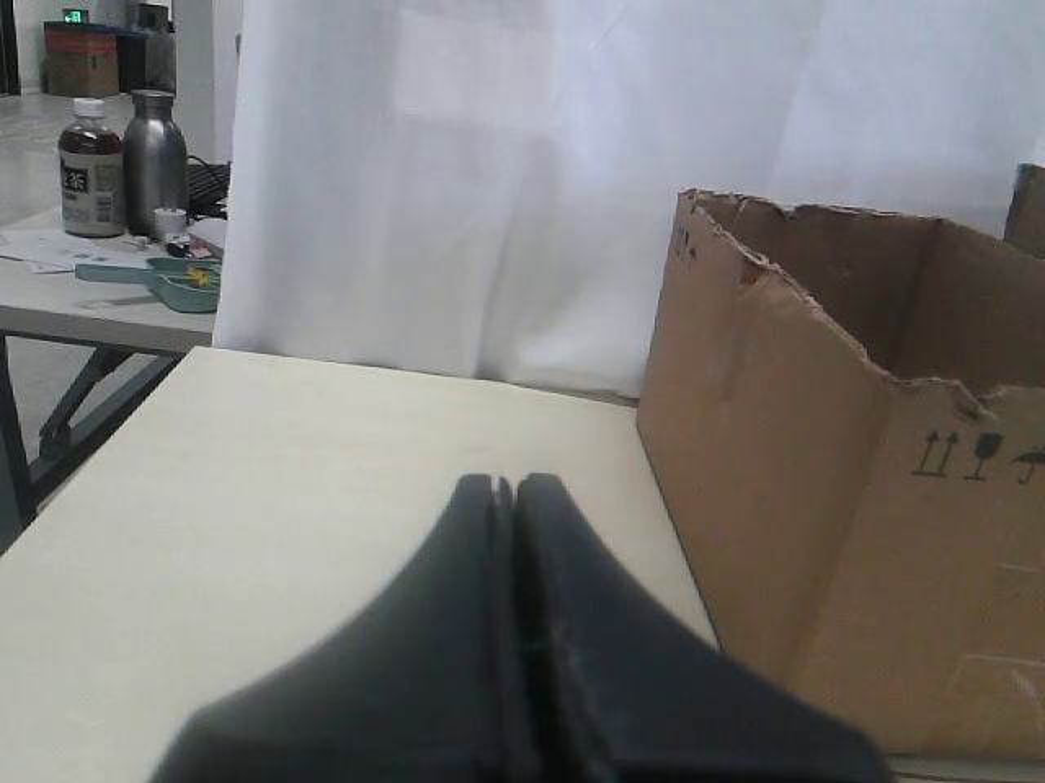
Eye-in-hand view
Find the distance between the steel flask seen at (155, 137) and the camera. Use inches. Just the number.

44

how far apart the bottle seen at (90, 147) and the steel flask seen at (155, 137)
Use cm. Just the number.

12

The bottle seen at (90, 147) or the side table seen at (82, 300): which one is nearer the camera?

side table

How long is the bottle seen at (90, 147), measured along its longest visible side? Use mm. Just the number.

172

